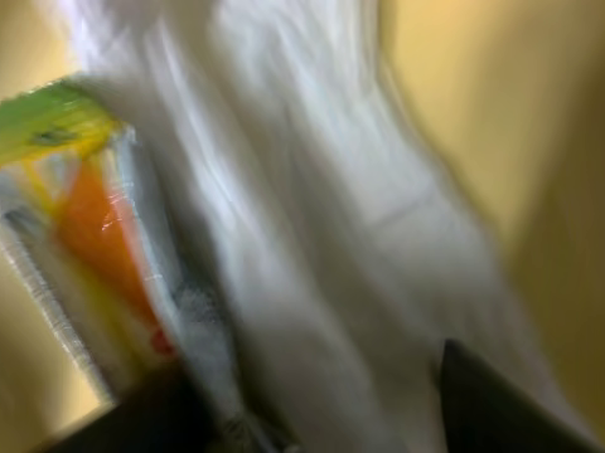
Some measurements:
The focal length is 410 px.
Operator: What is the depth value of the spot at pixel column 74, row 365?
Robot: Roughly 102 mm.
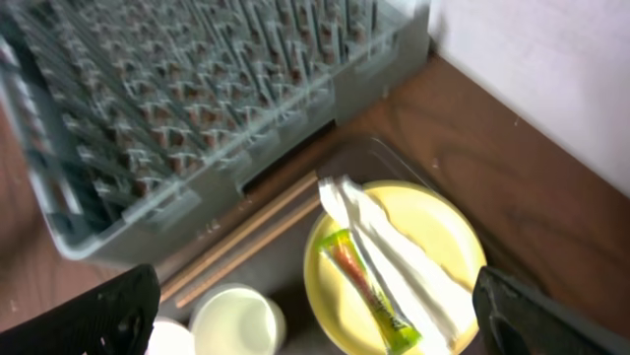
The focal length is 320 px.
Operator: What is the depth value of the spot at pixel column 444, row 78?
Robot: Roughly 429 mm.
